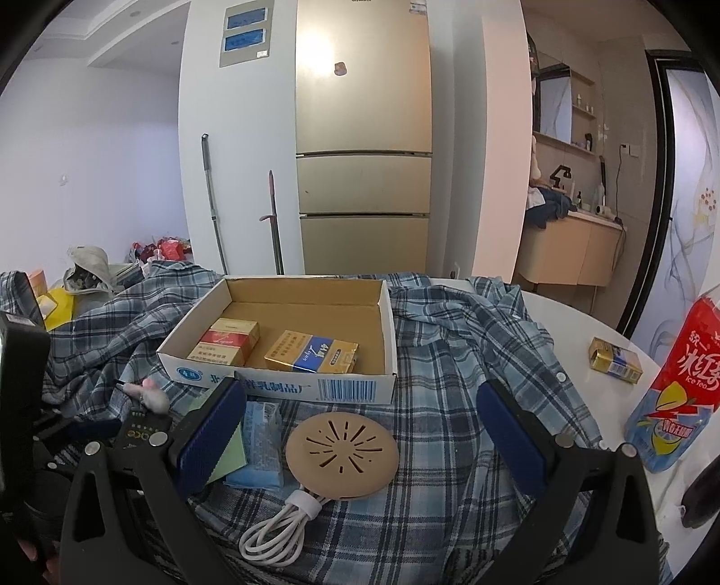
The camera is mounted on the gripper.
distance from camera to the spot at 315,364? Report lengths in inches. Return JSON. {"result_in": 10.3}
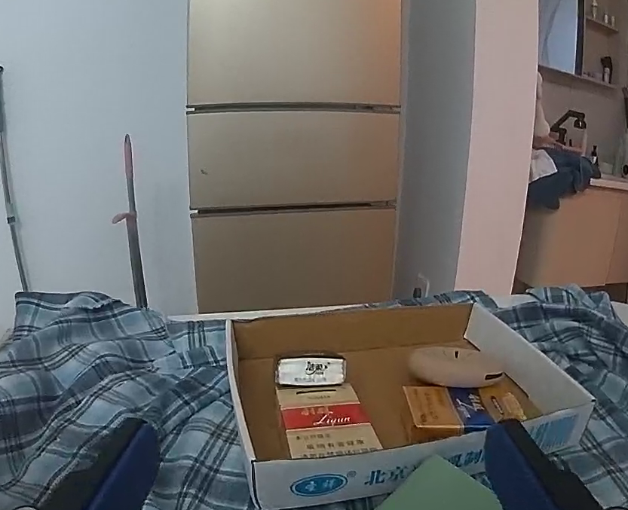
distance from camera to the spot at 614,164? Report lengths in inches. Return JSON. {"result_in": 72.1}
